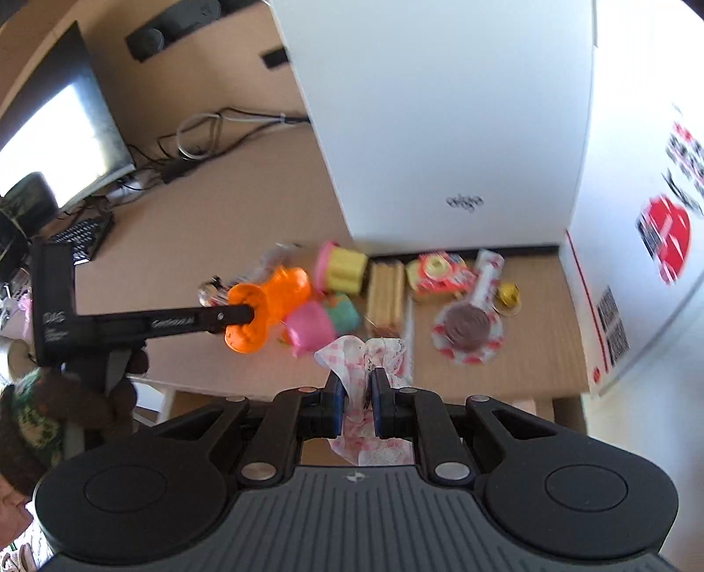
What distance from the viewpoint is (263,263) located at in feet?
1.166

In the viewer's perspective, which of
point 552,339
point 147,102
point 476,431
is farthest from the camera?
point 147,102

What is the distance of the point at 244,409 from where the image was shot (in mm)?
85

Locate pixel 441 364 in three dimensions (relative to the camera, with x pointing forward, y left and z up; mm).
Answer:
(288, -68, -56)

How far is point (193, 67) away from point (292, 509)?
0.705 meters

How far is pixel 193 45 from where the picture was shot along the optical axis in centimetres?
42.9

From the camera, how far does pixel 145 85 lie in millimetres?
484

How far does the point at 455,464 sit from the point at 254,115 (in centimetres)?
67.3

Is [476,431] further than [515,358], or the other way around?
[515,358]

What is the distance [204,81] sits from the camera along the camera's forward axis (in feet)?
1.622

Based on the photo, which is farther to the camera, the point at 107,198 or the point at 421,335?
the point at 107,198

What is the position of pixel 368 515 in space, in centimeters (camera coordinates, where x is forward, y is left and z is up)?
(4.6, -0.1, -3.4)

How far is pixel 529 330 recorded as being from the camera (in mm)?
276

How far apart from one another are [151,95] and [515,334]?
76.5cm

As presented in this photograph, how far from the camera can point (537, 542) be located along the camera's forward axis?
0.035 metres

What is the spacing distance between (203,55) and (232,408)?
2.142ft

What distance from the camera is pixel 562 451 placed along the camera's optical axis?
57mm
